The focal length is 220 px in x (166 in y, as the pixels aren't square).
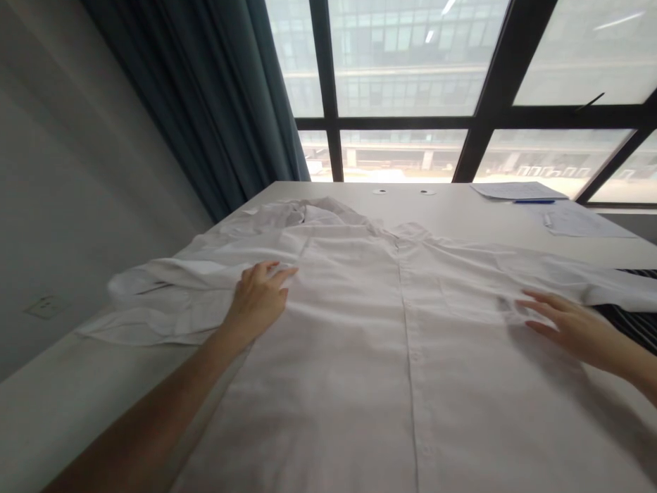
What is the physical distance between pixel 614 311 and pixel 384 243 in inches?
17.00

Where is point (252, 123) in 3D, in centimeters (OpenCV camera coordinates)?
(-35.7, -79.7, 115.7)

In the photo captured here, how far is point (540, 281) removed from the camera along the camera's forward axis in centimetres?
38.5

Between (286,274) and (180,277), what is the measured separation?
0.206 m

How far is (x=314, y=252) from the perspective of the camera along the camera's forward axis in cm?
47.6

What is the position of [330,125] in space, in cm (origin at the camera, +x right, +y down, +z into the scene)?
(1.9, -87.0, 120.8)

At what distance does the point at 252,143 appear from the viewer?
4.038 feet

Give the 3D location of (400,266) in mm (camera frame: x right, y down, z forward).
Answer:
(160, 58, 465)

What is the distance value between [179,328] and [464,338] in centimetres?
44.1

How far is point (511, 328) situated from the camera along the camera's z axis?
311mm

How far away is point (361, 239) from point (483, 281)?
11.33 inches

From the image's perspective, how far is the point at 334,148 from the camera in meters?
1.293

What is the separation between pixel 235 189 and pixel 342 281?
4.030 feet

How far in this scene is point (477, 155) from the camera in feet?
3.738

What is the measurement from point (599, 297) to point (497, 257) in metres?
0.184

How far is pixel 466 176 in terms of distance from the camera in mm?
1243

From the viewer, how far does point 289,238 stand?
0.514 meters

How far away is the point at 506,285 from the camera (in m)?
0.391
